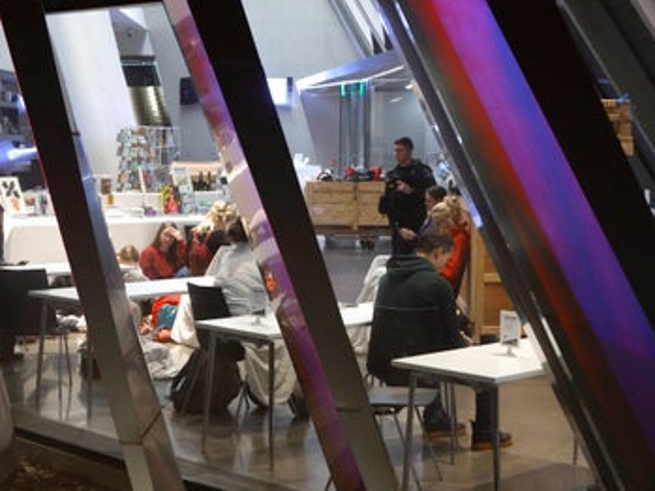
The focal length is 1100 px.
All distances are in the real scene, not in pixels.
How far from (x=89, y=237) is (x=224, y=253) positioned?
3.15 meters

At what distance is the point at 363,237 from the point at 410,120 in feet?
9.08

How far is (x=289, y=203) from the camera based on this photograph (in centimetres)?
371

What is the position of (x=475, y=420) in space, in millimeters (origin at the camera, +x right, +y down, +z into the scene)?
(852, 1007, 6269)

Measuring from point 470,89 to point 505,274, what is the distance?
0.90 metres

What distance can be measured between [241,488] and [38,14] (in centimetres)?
244

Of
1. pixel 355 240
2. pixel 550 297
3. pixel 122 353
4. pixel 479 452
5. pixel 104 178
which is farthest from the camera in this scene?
pixel 355 240

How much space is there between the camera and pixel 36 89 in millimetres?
4539

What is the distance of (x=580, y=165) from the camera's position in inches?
110

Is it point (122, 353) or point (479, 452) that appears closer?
point (122, 353)

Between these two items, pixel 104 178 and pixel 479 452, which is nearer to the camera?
pixel 479 452

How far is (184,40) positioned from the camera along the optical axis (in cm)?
404

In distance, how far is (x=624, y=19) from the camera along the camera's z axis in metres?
10.7

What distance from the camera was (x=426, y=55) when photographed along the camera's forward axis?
3631 millimetres

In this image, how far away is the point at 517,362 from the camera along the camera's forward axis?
5.22 meters

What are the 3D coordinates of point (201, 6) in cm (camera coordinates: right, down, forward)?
(-43, -81, 377)

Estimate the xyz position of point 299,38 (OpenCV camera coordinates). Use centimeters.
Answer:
(-54, -404, 2149)

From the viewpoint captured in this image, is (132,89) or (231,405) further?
(132,89)

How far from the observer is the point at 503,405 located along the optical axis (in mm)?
7342

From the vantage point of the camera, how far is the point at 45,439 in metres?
6.45

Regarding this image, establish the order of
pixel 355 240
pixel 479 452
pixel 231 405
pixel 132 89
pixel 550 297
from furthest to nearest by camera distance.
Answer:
pixel 132 89 → pixel 355 240 → pixel 231 405 → pixel 479 452 → pixel 550 297

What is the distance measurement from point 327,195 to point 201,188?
3976 mm

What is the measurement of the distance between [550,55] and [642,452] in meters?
1.20
